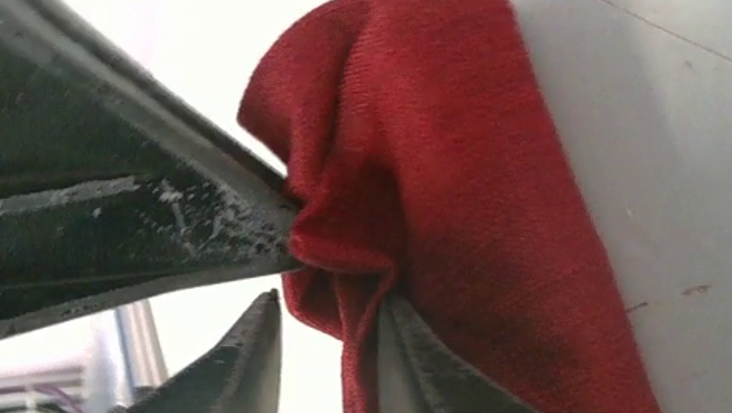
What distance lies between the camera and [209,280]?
0.134 meters

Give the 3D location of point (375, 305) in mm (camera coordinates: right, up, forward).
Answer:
(2, -20, 133)

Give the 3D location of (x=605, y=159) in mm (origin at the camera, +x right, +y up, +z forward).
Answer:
(42, 8, 120)

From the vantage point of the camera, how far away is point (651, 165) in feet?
0.366

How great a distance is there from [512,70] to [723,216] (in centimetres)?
4.2

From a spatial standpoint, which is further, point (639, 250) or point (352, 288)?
point (352, 288)

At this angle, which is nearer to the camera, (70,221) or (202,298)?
(70,221)

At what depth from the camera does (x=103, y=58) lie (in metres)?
0.120

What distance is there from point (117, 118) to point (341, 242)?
0.047m

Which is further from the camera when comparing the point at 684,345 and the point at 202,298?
the point at 202,298

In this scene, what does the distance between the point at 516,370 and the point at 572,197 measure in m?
0.032

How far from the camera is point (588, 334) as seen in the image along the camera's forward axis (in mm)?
112

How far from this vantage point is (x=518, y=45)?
12.2 centimetres

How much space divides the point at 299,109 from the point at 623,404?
7.7 centimetres

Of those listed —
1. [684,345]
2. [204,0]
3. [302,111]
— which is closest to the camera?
[684,345]

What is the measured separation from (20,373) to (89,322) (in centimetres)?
9.3

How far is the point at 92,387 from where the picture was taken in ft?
2.078

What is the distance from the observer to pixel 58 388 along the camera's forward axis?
2.223 ft

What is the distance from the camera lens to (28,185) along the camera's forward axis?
11.6 centimetres

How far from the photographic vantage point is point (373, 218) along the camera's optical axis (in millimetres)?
132

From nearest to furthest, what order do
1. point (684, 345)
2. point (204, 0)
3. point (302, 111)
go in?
point (684, 345)
point (302, 111)
point (204, 0)

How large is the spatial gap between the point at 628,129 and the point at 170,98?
0.084 meters

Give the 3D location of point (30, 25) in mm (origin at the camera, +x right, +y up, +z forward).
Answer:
(-53, 29, 104)
